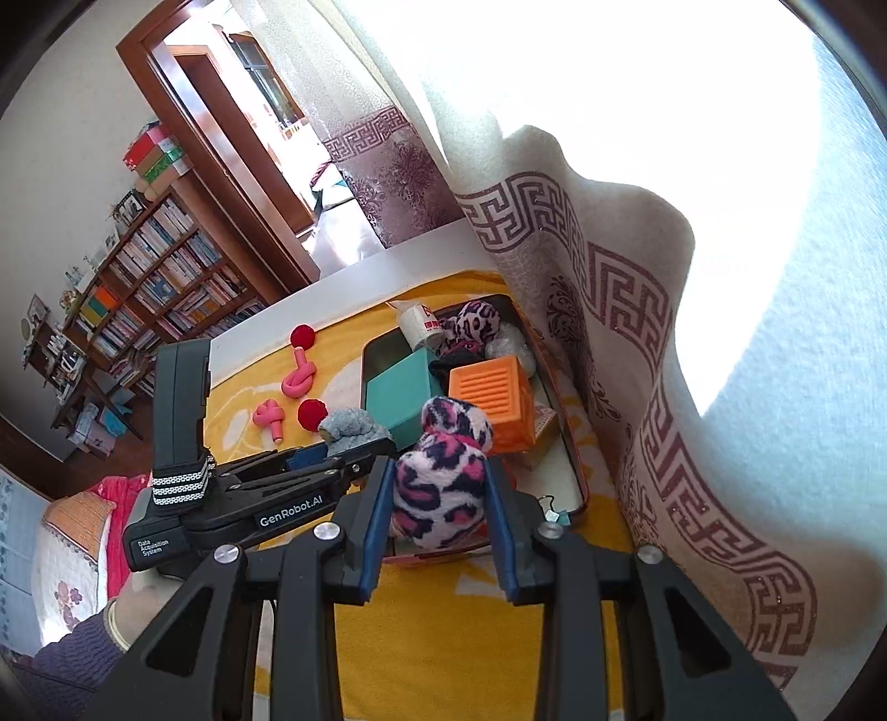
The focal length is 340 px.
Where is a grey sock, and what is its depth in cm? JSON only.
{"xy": [351, 424], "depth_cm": 23.9}
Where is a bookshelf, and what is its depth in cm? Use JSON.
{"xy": [149, 294], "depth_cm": 144.9}
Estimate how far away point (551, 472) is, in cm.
28.1
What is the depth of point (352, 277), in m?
0.62
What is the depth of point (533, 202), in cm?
20.0
